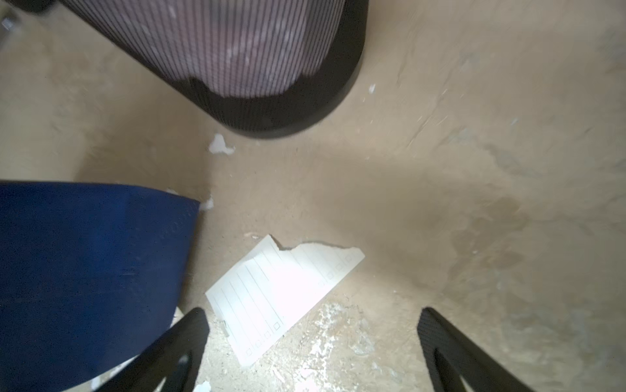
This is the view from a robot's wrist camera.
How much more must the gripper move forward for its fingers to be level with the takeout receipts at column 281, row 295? About 70 millimeters.
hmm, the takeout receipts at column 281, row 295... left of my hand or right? Left.
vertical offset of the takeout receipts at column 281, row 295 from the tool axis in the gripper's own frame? Down: 68 millimeters.
